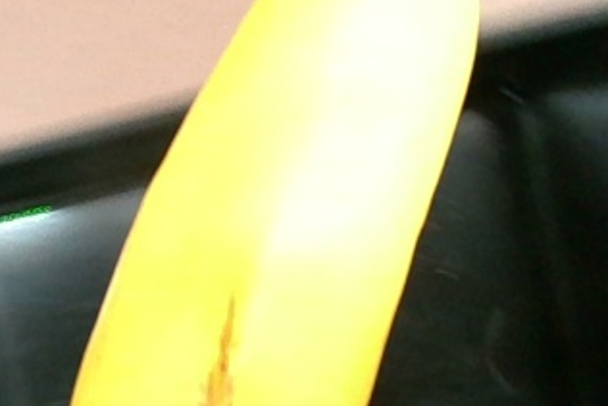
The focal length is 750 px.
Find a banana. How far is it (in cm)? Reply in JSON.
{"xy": [233, 351], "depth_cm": 10.1}
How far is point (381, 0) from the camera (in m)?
0.115
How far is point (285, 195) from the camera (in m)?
0.106
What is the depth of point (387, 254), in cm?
11.0
